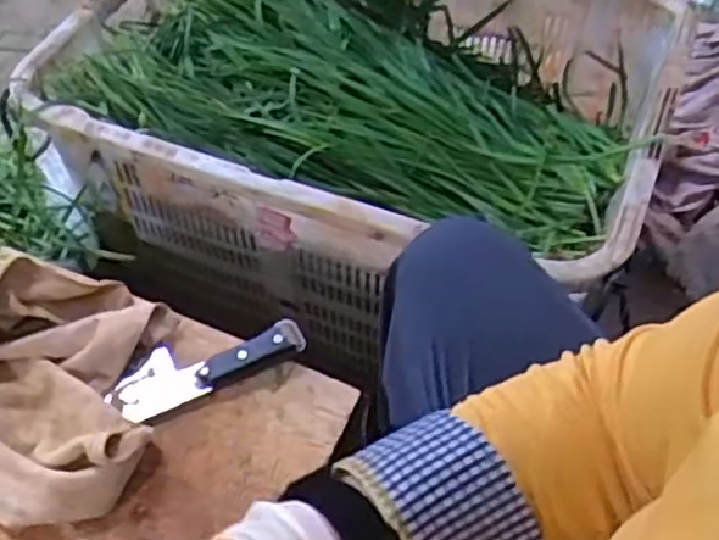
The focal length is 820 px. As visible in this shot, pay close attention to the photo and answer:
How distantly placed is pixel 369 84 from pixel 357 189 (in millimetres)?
187

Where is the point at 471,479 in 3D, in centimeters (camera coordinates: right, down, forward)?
(4.7, 8.9, 35.8)

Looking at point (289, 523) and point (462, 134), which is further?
point (462, 134)

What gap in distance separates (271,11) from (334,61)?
0.347 feet

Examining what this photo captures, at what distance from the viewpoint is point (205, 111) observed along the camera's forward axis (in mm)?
928

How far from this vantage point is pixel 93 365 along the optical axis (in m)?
0.621

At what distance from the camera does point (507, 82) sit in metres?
1.113

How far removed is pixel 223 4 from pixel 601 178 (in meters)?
0.514

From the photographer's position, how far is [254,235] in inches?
34.67

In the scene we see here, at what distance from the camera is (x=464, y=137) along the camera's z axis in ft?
3.222

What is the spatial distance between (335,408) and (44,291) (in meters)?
0.249

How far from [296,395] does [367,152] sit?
14.39 inches

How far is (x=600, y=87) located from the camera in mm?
1114

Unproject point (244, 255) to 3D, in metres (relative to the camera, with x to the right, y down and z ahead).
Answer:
(-0.130, -0.017, 0.915)

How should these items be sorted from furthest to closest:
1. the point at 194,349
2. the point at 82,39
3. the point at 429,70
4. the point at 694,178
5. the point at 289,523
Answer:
the point at 694,178, the point at 429,70, the point at 82,39, the point at 194,349, the point at 289,523

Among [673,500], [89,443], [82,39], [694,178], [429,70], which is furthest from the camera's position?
[694,178]

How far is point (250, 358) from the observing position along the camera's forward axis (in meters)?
0.638

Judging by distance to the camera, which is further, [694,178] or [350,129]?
[694,178]

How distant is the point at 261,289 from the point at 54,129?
0.969 feet

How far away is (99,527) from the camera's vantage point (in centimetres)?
56.3

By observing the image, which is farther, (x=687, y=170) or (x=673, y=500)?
(x=687, y=170)

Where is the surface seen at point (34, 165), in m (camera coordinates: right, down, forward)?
(-0.411, -0.132, 1.002)

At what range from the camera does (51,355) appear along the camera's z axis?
62.7 centimetres
